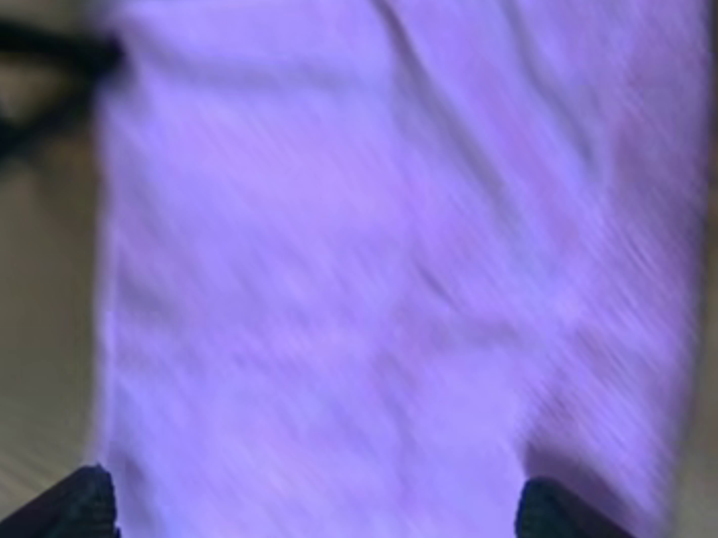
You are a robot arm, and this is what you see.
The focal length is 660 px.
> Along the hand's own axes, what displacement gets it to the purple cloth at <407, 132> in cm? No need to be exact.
right by 4 / up by 1 / forward by 21
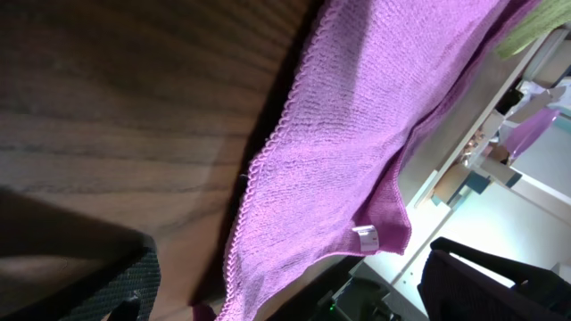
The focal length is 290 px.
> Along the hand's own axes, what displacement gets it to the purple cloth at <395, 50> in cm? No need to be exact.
right by 5 / up by 6 / forward by 8
